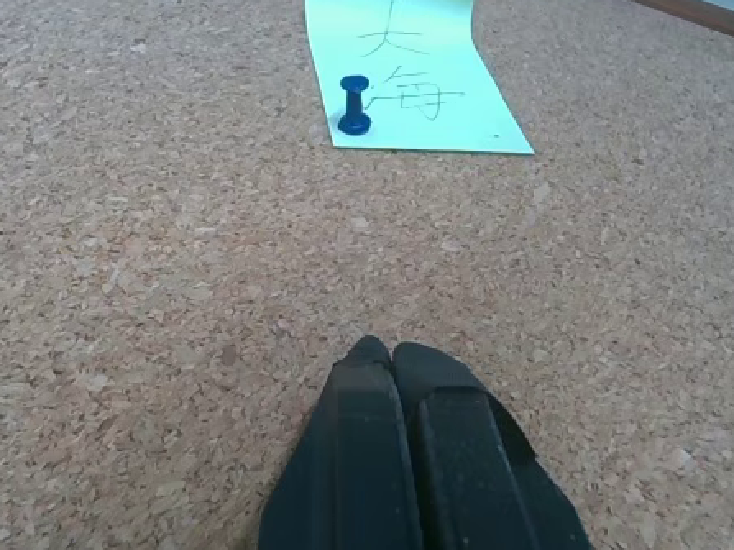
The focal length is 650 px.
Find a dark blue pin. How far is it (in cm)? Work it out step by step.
Location: (355, 122)
Edges: (354, 76), (354, 133)
Apparent size = 133 - 76 = 57 px
Actual size ≈ 1.3 cm
Distance = focal length × actual size / apparent size = 650 × 1.3 / 57 = 14.8 cm
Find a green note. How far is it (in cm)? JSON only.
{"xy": [398, 32], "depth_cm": 19.7}
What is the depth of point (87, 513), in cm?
8.9
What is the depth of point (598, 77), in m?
0.195
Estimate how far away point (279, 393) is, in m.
0.106
